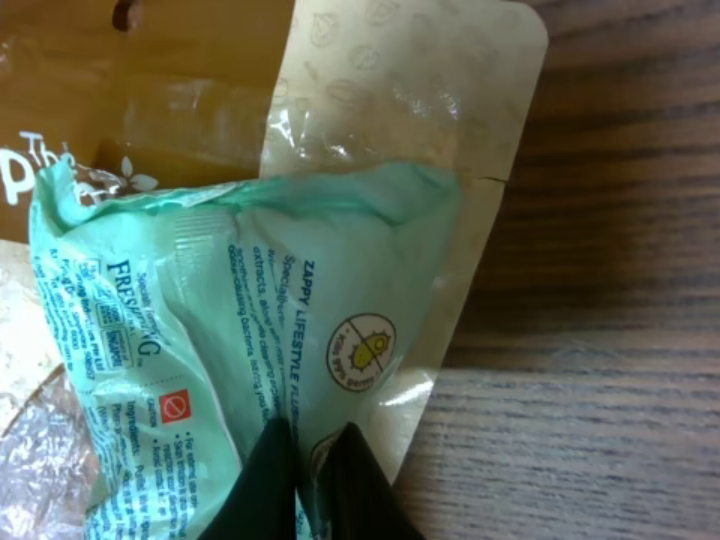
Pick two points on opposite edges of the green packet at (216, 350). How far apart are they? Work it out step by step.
Physical span ≈ 6.1 cm
Edges: (60, 350), (406, 351)
Apparent span = √((406 − 60)² + (351 − 350)²) = 346 px
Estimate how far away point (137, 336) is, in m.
0.08
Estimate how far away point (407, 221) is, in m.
0.08
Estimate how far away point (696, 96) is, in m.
0.07
